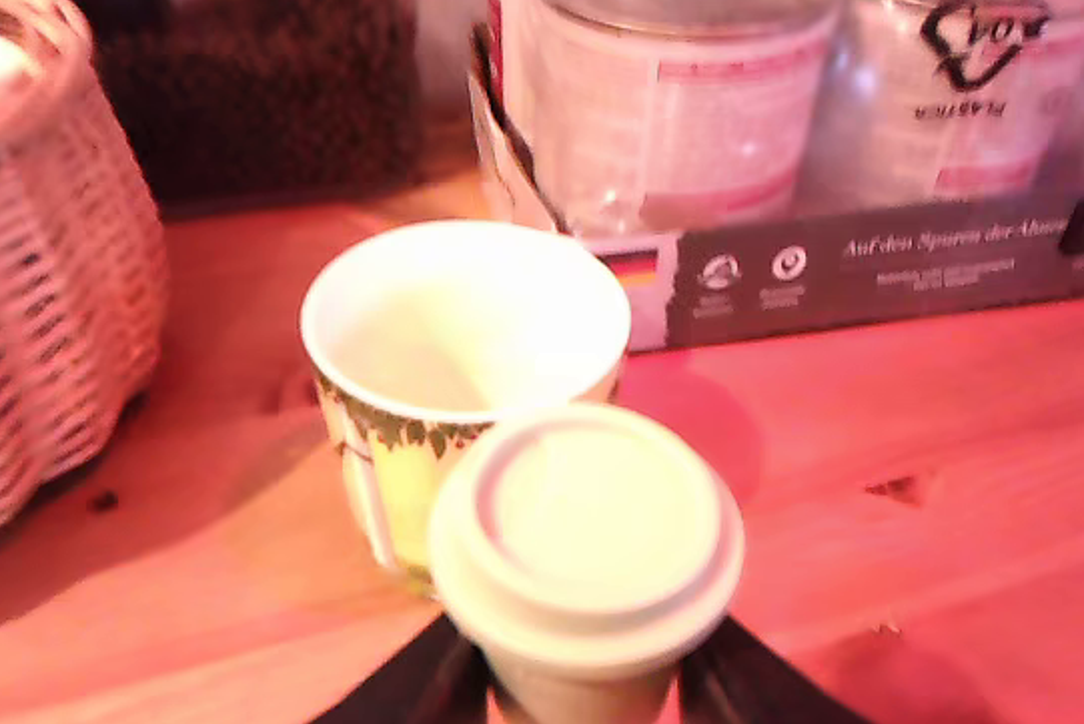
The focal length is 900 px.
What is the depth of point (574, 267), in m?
0.246
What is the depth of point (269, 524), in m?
0.275
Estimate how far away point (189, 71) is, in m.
0.362
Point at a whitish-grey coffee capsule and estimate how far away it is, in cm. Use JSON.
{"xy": [586, 538], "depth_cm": 10.0}
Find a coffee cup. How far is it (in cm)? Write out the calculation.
Position in the image: (465, 327)
Endpoints: (343, 460), (559, 236)
Span in the image = sqrt((559 - 343)^2 + (460 - 236)^2) = 311 px
Actual span: about 8.5 cm
Depth = focal length * actual span / span in the image = 900 * 8.5 / 311 = 24.6 cm
